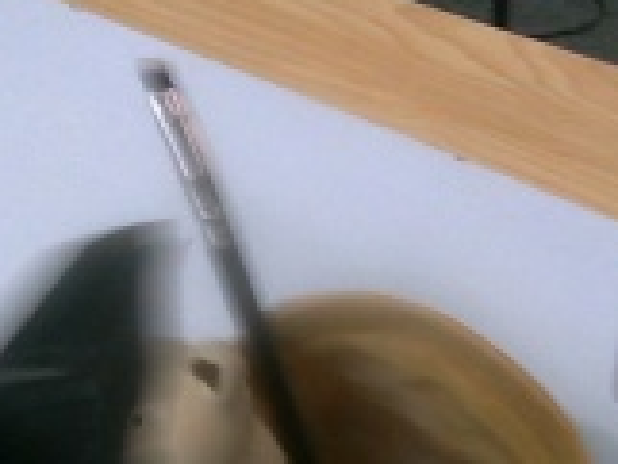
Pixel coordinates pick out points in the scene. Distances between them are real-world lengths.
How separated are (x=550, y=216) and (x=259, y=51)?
0.553ft

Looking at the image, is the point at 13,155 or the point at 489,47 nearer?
the point at 13,155

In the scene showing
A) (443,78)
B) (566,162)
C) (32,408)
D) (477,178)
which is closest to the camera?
(32,408)

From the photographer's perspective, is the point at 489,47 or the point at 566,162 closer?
the point at 566,162

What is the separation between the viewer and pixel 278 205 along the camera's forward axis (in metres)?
0.293

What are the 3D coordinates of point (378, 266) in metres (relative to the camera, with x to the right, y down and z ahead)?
(0.023, 0.011, 0.271)

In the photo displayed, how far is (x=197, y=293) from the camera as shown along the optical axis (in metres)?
0.271

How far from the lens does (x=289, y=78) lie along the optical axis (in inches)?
14.61

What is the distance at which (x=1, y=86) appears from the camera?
1.159ft

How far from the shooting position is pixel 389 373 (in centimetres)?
18.2

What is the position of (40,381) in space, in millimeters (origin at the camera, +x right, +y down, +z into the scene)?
(-23, 13, 71)

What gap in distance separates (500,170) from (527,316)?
8.6cm

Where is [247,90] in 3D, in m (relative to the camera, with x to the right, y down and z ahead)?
(-0.024, -0.057, 0.336)

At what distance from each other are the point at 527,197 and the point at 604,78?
99mm

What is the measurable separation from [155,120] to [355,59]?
0.099 meters

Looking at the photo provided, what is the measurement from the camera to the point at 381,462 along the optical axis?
203mm

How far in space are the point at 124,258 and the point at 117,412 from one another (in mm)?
22

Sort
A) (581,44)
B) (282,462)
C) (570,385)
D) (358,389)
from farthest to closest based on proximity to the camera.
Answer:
(581,44)
(570,385)
(358,389)
(282,462)

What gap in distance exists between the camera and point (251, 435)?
0.142 m

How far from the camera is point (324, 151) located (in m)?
0.308

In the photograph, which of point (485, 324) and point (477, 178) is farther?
point (477, 178)

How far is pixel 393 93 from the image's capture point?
35.7 cm

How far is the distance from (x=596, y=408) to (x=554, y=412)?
0.090 metres
